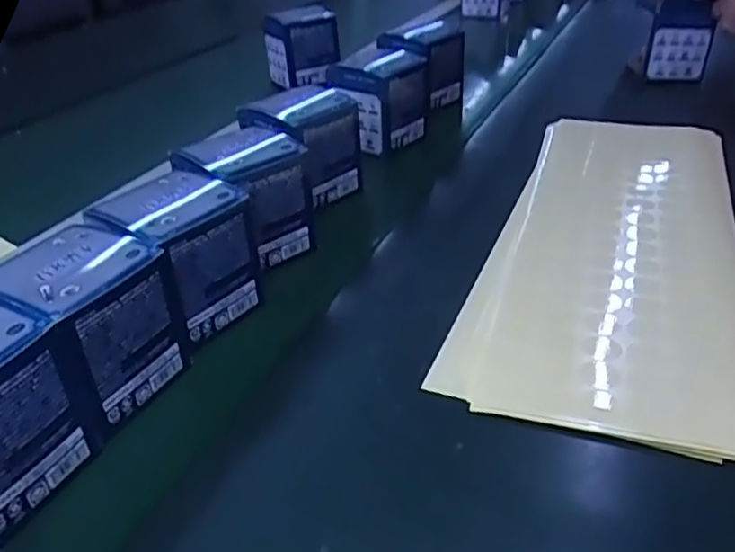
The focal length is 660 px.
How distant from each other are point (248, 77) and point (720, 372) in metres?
1.032

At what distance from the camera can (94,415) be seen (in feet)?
1.220

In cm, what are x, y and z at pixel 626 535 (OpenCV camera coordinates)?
(12.6, 12.6, 31.8)

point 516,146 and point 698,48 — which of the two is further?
point 698,48

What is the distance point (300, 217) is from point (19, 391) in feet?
0.881

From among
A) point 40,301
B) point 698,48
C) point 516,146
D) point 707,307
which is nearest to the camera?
point 40,301

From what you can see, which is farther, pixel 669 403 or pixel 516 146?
pixel 516 146

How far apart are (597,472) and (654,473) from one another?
3.0 cm

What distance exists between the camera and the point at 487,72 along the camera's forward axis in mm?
1444

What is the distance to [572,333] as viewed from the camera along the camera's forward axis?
1.392ft

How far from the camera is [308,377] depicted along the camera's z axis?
1.436ft

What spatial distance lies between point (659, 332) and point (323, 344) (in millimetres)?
227

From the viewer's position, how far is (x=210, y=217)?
430 mm

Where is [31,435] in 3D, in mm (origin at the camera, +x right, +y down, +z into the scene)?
(-169, 80, 330)

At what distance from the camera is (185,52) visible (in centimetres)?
131.2

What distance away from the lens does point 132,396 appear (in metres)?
0.396

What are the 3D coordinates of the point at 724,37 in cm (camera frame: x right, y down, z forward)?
(47.6, -31.8, 87.4)

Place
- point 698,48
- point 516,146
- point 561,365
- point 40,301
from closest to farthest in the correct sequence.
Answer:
point 40,301, point 561,365, point 516,146, point 698,48

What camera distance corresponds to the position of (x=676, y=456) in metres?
0.354

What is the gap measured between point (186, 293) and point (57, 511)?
0.147m

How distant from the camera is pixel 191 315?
0.440 m

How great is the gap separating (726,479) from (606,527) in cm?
7.4

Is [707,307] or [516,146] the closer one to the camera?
[707,307]
